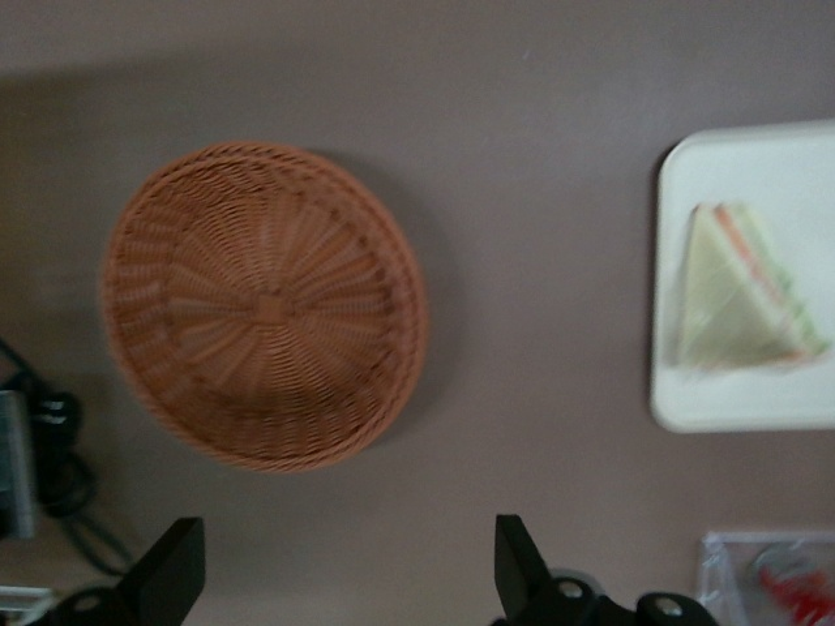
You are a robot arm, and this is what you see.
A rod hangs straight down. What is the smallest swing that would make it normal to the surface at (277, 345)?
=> 2°
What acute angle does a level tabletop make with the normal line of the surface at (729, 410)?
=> 89°
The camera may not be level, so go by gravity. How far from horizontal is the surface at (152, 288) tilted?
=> 40°
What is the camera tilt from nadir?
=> 12°
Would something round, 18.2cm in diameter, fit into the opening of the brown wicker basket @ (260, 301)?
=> yep
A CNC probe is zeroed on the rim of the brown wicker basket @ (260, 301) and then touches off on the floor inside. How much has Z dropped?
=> 4.5cm
